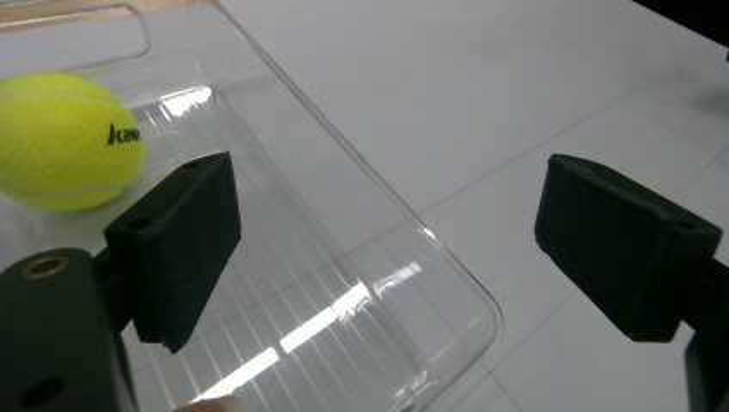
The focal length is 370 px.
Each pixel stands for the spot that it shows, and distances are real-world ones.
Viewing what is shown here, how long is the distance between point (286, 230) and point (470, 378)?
122mm

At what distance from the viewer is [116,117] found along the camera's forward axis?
0.176 meters

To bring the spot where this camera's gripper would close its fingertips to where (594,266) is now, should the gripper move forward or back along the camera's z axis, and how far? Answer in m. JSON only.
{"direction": "back", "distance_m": 0.026}

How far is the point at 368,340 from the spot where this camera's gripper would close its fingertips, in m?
0.101

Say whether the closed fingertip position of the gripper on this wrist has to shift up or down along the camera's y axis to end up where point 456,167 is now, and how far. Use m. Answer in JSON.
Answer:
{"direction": "up", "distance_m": 0.023}

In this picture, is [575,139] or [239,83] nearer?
[239,83]

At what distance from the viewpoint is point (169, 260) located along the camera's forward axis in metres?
0.070

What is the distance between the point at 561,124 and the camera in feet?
1.052

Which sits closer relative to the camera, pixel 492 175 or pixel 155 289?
pixel 155 289

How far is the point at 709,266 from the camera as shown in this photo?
6.7 cm

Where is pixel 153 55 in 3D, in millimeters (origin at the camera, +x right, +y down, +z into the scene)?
(-167, -120, 294)

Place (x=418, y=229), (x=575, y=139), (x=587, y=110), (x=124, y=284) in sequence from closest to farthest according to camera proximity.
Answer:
(x=124, y=284), (x=418, y=229), (x=575, y=139), (x=587, y=110)

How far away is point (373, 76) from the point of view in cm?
32.0

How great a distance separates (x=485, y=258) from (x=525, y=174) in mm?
88

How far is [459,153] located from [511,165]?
0.040 meters

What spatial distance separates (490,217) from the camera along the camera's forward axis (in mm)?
243

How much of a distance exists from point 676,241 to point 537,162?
23.6cm

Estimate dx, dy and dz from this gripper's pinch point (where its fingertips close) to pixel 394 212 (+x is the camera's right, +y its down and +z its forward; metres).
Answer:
(0.014, 0.008, 0.125)

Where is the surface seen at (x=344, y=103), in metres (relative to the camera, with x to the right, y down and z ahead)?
(-0.015, -0.080, 0.291)

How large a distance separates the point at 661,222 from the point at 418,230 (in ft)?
0.531

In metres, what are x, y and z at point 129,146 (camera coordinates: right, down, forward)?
(-0.115, -0.029, 0.182)

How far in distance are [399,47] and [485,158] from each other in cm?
15.2

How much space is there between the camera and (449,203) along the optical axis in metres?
0.245

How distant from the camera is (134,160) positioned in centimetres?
18.7

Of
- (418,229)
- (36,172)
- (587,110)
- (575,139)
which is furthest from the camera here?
(587,110)

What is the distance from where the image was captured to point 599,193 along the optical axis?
3.14 inches

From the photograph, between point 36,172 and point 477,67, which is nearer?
point 36,172
